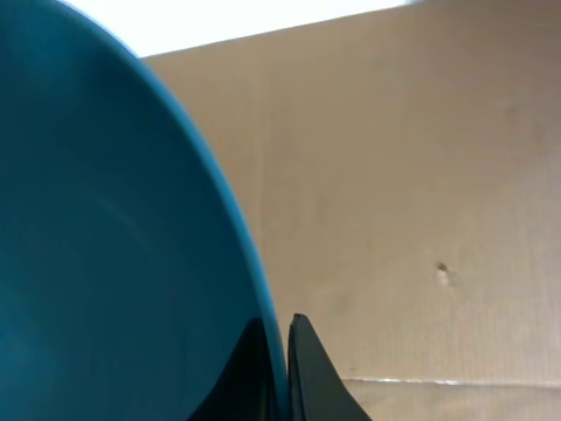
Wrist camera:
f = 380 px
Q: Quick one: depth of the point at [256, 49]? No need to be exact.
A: About 453 mm.
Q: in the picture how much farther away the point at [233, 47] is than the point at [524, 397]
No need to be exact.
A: About 92 mm.
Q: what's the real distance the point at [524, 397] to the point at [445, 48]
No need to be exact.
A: About 357 mm.
